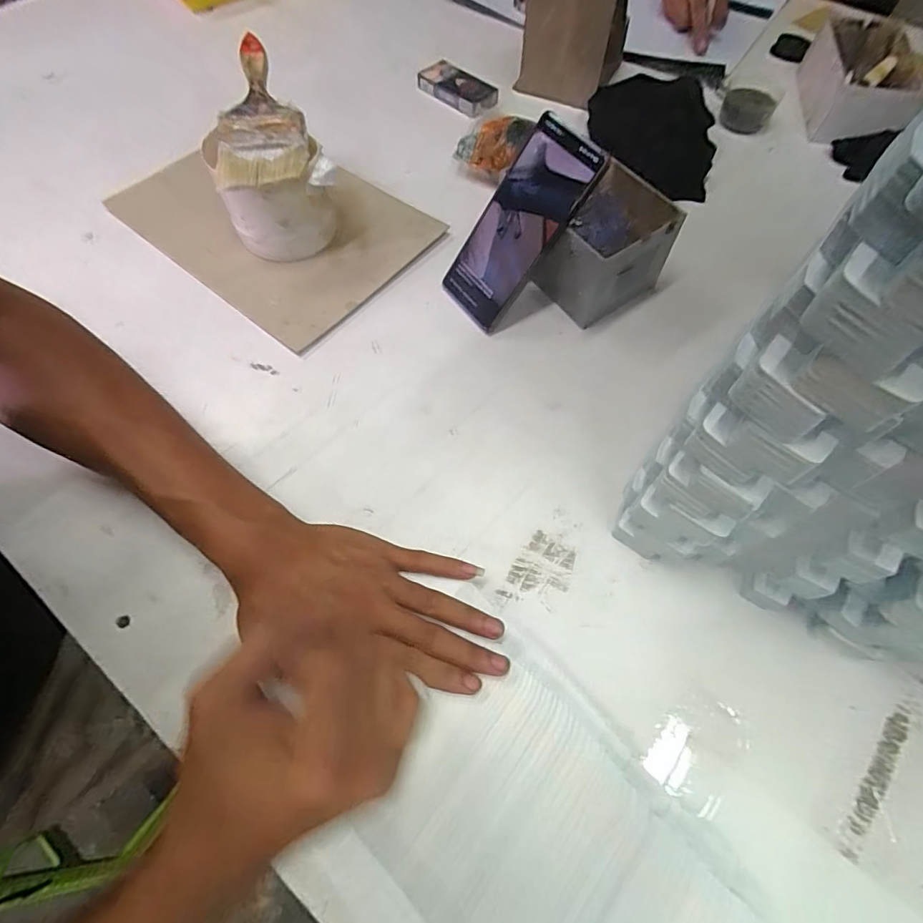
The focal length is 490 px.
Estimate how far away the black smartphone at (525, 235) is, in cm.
42.4
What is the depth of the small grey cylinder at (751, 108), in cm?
59.4
